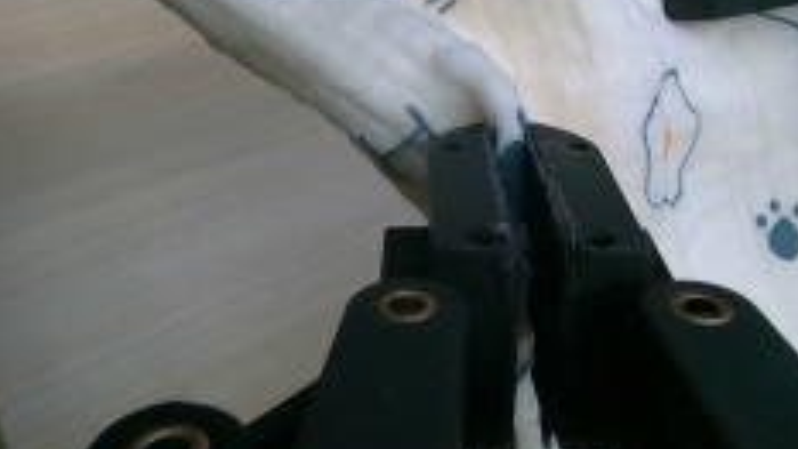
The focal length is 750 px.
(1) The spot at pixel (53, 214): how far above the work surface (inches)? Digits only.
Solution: 0.0
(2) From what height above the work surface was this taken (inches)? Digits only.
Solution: 11.2
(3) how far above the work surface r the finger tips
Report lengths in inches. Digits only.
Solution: 7.8
